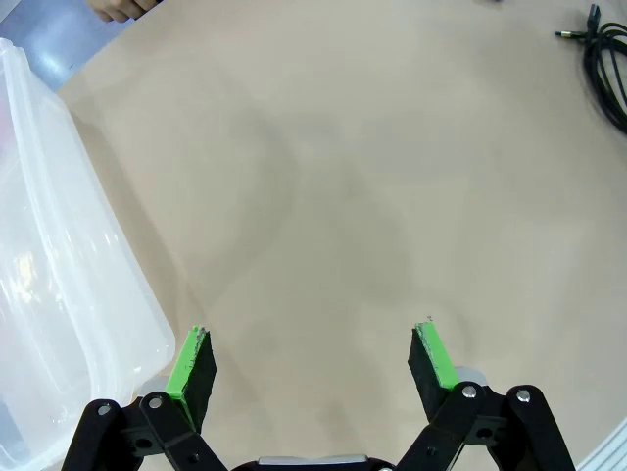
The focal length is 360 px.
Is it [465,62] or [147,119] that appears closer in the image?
[465,62]

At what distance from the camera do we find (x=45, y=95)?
0.226 metres

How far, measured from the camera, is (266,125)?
260 millimetres

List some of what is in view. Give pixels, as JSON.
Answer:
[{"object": "clear plastic bin", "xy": [59, 295]}]

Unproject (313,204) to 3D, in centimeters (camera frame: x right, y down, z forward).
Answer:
(0.0, -2.6, 25.0)

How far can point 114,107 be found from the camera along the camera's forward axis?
28.1cm

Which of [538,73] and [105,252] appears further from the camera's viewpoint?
[538,73]

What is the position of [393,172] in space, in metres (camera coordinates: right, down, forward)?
(0.057, -0.049, 0.246)

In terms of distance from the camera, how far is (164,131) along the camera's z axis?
271 mm

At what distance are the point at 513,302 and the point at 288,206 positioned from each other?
0.178 metres

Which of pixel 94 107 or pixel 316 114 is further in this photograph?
pixel 94 107

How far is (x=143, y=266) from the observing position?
0.849ft

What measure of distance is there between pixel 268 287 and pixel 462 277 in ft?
0.448

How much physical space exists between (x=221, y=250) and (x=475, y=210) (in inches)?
7.33

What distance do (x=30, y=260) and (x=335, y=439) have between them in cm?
32.0

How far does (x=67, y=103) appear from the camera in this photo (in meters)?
0.291

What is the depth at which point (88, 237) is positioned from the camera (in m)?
0.190

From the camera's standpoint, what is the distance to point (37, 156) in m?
0.165
